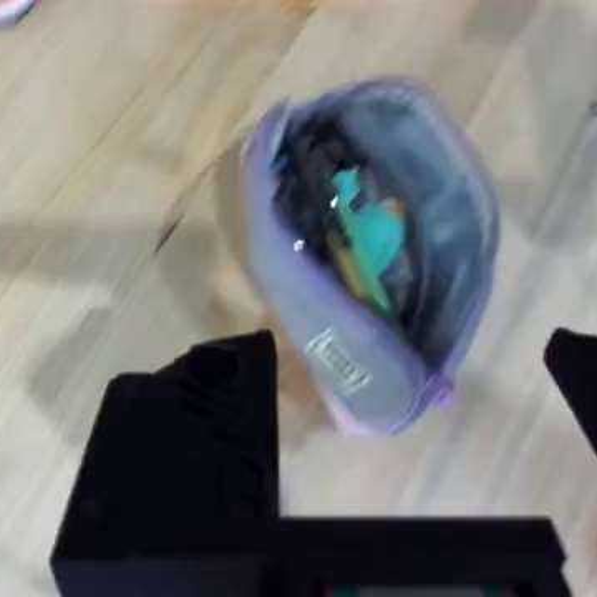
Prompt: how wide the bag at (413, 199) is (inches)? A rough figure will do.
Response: 6

